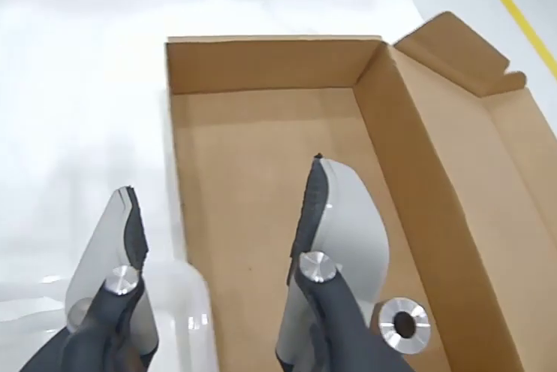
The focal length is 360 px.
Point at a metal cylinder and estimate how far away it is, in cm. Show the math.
Pixel: (402, 322)
Opposite edges: (387, 300), (421, 351)
Size in the image = √((421 - 387)² + (351 - 300)²) = 61 px
Actual size ≈ 4.0 cm
Distance = focal length · actual size / size in the image = 360 · 4.0 / 61 = 23.6 cm
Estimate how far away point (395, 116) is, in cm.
33.6
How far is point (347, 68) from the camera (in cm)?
36.9
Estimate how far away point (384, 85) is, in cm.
34.8
